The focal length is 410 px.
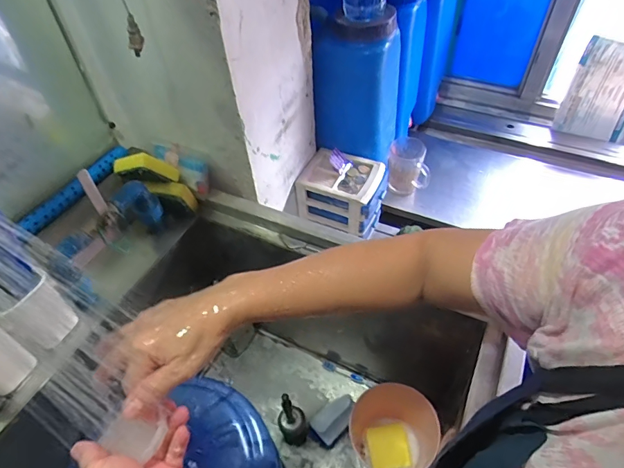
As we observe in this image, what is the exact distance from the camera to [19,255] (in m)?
0.53

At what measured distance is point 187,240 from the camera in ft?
2.50

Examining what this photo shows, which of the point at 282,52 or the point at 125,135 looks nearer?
the point at 282,52

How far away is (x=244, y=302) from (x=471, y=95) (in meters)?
1.23

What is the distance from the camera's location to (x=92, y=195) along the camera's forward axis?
559 mm

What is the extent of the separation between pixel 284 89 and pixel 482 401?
1.886 feet

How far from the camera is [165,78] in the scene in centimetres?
62.5

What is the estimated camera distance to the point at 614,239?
24.2cm

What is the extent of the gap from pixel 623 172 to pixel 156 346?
1339mm

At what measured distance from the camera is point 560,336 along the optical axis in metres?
0.28

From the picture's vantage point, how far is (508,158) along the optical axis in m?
1.16

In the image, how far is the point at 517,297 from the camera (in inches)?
11.96

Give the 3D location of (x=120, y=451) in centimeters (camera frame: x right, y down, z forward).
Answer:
(-17.1, 19.4, 37.3)

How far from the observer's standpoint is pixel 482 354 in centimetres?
55.0

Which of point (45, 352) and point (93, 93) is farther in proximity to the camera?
point (93, 93)

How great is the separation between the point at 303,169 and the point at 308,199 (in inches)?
2.59

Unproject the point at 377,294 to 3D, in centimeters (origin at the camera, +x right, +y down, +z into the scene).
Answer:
(6.4, 6.0, 40.2)

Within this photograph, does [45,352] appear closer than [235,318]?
No

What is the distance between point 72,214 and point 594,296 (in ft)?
2.33

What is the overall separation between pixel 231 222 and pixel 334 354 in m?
0.42

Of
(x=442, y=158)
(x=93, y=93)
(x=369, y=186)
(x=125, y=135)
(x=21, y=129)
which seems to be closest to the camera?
(x=21, y=129)

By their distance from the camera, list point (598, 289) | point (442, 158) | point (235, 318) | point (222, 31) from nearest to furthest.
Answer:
point (598, 289)
point (235, 318)
point (222, 31)
point (442, 158)

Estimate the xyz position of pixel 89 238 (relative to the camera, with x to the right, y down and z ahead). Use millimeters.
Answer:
(-316, 6, 591)
